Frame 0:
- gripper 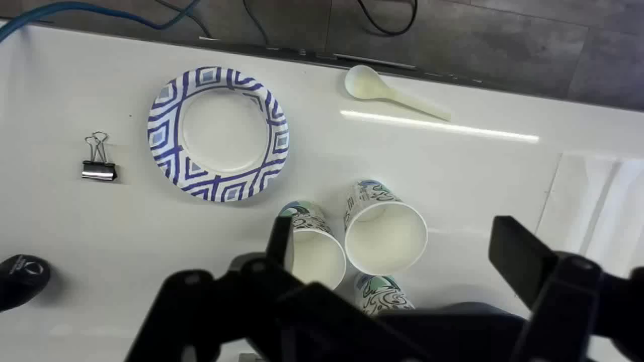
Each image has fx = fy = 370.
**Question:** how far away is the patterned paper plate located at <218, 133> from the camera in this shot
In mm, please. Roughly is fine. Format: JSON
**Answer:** {"value_mm": 437}

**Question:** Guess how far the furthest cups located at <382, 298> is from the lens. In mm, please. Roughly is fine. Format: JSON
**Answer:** {"value_mm": 449}

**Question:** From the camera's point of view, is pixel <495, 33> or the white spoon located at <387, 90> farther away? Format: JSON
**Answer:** {"value": "pixel <495, 33>"}

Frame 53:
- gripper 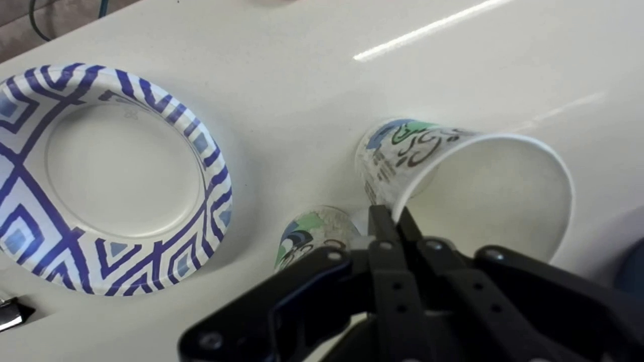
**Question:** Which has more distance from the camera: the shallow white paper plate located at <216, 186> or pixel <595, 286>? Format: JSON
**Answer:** {"value": "shallow white paper plate located at <216, 186>"}

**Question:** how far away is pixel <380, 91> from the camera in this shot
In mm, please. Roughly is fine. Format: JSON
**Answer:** {"value_mm": 252}

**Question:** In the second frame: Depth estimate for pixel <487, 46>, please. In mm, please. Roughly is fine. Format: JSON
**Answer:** {"value_mm": 248}

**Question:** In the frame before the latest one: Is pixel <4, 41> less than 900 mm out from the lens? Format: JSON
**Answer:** {"value": true}

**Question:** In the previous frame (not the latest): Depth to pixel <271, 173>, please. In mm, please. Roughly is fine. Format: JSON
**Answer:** {"value_mm": 428}

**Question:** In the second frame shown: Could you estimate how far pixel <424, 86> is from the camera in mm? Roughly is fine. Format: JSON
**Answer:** {"value_mm": 254}

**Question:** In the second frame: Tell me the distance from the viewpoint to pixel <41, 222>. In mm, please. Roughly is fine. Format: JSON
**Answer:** {"value_mm": 246}

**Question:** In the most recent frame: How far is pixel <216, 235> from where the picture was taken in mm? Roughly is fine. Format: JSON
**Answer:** {"value_mm": 243}

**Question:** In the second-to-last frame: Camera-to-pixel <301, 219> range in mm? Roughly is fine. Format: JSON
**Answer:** {"value_mm": 405}

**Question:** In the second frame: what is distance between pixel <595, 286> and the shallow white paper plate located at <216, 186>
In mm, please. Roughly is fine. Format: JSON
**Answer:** {"value_mm": 193}

